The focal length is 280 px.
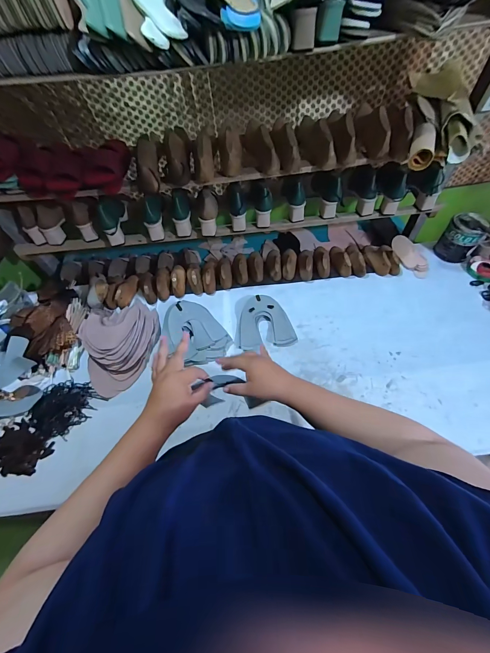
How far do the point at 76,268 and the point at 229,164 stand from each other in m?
0.786

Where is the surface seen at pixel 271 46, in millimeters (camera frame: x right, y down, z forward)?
(53, -556, 556)

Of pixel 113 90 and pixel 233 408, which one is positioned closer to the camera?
pixel 233 408

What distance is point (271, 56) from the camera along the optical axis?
1.891ft

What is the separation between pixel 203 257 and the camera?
1268 mm

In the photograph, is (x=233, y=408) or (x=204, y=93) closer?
(x=233, y=408)

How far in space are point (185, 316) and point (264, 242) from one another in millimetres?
605

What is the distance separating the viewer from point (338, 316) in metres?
0.879

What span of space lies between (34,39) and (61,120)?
0.471m

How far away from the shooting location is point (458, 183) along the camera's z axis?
1276 mm

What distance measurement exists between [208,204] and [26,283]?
1.027 metres

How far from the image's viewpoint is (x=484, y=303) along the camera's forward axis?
0.858 m

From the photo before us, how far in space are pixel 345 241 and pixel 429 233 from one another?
34.76 inches

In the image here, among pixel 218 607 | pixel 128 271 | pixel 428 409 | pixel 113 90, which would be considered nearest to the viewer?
pixel 218 607

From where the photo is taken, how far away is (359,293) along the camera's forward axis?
3.016ft

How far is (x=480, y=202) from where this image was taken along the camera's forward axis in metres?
1.508

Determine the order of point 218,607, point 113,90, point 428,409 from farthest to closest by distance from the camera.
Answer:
point 113,90 → point 428,409 → point 218,607

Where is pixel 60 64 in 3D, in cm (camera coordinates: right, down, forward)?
(-38.0, -54.0, 57.9)

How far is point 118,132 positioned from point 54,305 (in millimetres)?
639

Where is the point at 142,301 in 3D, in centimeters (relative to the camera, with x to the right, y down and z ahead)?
(-35.1, -8.6, 96.3)

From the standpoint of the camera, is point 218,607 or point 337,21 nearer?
point 218,607

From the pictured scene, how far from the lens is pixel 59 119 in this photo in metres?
0.942

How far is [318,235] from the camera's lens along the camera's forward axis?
1269mm
